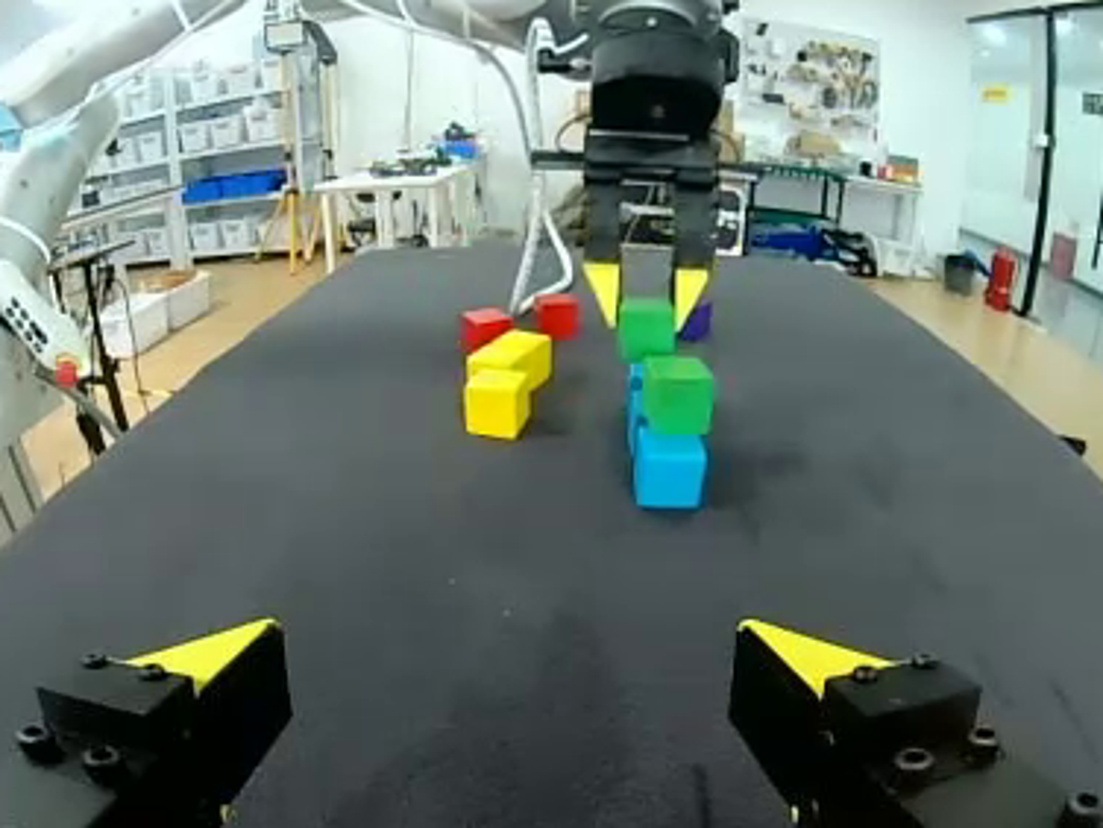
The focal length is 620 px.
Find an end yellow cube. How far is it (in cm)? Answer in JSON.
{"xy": [497, 397], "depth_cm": 35.2}
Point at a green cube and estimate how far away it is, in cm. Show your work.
Location: (679, 389)
Edges: (679, 356), (679, 433)
Size in pixels = 433 - 356 = 77 px
Real size ~ 3.7 cm
Depth = focal length * real size / size in pixels = 620 * 3.7 / 77 = 29.8 cm
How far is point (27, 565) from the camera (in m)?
0.23
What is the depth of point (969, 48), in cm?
344.0
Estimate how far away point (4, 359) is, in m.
0.46
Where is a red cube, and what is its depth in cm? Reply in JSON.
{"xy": [555, 309], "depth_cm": 50.3}
